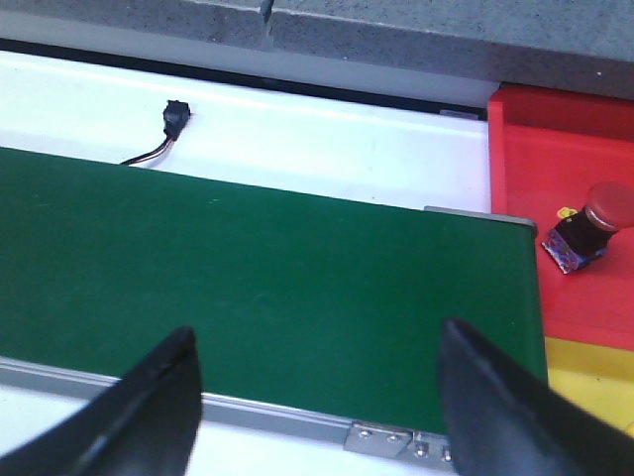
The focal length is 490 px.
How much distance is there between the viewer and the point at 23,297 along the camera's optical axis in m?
0.299

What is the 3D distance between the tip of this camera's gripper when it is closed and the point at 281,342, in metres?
0.177

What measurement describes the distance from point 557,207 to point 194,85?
369 millimetres

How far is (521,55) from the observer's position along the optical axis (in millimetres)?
417

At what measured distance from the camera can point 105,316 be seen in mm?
294

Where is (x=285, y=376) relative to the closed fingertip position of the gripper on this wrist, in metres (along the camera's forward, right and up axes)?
(0.161, -0.019, -0.053)

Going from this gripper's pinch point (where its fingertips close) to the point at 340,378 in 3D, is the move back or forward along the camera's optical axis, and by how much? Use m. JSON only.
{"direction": "forward", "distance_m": 0.162}

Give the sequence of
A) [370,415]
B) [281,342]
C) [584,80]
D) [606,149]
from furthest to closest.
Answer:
[606,149], [584,80], [281,342], [370,415]

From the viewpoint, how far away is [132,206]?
33.7cm

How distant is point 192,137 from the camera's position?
467 millimetres

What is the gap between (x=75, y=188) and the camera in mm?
343

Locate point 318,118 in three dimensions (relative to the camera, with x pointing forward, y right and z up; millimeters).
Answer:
(487, 5, 108)

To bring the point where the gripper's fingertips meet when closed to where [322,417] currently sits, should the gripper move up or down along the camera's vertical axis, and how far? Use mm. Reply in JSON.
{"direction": "down", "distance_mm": 73}

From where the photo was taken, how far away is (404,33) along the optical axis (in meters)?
0.419

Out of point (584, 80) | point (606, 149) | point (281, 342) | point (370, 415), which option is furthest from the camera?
point (606, 149)

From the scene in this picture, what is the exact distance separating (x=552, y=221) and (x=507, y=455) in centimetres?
39.5

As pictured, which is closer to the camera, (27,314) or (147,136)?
(27,314)

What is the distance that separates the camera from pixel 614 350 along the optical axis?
0.333 meters

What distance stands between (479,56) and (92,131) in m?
0.360

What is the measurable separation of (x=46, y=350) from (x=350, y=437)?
0.183 meters

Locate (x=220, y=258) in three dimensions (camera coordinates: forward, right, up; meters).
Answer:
(0.318, -0.061, -0.021)

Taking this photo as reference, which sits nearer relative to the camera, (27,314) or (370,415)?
(370,415)

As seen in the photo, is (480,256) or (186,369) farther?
(480,256)

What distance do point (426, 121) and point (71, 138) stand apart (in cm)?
34.1

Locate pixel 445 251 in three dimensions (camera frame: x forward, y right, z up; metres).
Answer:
(0.326, 0.088, -0.017)

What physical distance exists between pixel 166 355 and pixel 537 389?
0.067 meters

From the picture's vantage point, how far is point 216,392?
272 millimetres
